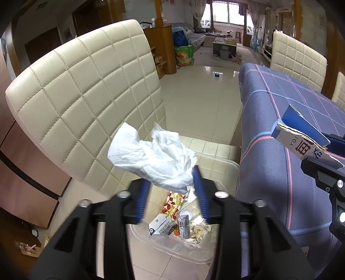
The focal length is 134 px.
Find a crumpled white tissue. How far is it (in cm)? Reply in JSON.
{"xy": [155, 159], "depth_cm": 9.6}
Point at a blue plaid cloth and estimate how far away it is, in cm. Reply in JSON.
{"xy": [266, 165], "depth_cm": 16.8}
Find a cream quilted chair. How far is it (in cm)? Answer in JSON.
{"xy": [86, 103], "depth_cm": 22.4}
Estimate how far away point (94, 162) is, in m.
0.262
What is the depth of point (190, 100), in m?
1.569
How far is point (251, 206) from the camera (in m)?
0.064
